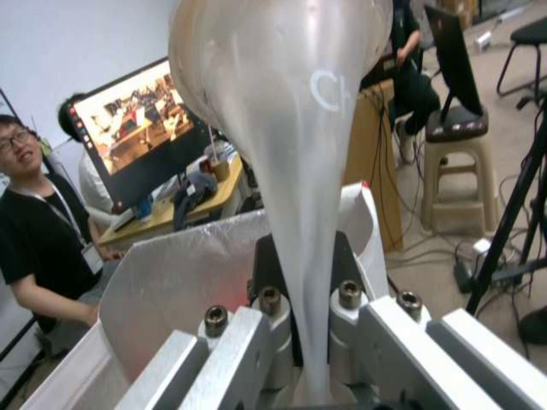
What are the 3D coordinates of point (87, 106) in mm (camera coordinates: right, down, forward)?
(-727, -302, 1088)

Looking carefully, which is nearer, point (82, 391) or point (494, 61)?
point (82, 391)

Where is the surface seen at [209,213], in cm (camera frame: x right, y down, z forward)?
(-26.5, 1.6, 117.8)

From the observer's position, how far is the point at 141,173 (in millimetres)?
1238

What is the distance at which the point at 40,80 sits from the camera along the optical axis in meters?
2.442

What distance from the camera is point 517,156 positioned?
7.262 feet

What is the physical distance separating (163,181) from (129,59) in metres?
2.672

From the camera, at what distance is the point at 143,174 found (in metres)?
1.244

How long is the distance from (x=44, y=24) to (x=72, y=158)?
0.965 metres

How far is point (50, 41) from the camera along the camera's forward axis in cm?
256.0

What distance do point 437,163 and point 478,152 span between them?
25.3 centimetres

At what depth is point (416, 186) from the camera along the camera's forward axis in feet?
8.073

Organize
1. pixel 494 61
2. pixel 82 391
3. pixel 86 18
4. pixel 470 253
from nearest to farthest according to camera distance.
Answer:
pixel 82 391, pixel 470 253, pixel 86 18, pixel 494 61

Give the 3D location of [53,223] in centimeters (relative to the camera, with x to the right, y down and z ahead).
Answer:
(-111.7, 5.8, 141.2)

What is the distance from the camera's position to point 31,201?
4.448 ft

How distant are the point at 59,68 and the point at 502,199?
380.7 cm

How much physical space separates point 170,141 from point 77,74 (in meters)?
2.172

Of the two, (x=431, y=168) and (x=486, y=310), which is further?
(x=431, y=168)

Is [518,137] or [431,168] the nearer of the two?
[431,168]

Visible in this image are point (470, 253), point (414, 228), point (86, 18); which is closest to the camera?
point (470, 253)

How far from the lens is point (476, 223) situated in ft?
6.232

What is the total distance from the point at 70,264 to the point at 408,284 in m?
1.997

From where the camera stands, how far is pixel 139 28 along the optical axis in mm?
3545
